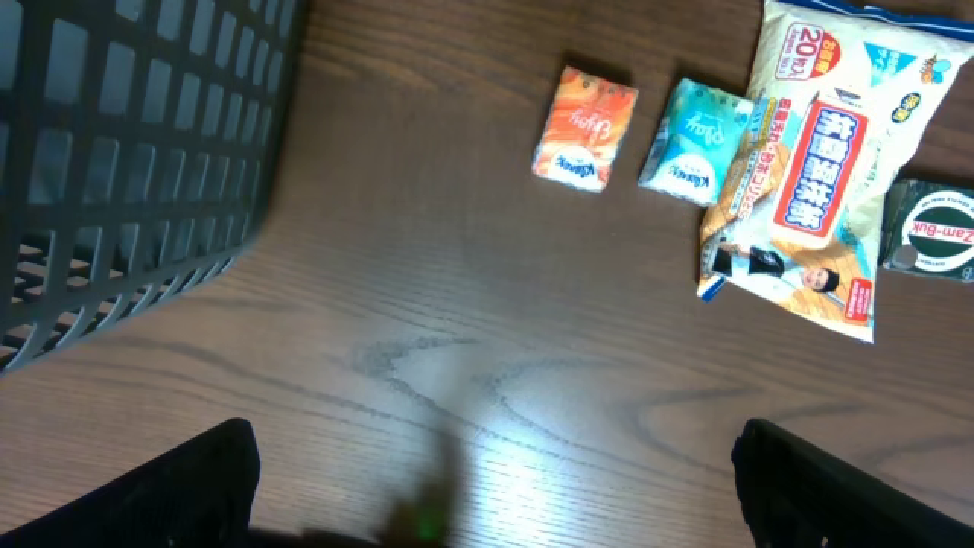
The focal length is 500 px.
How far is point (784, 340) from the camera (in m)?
0.375
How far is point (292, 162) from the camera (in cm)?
37.5
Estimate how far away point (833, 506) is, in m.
0.066
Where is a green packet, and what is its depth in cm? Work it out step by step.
Location: (929, 223)
Endpoints: (928, 274), (931, 183)
Span in the image = sqrt((931 - 928)**2 + (274 - 183)**2) = 91 px
Physical span ~ 6.3 cm
Depth = focal length * physical span / span in the image = 500 * 6.3 / 91 = 34.6 cm
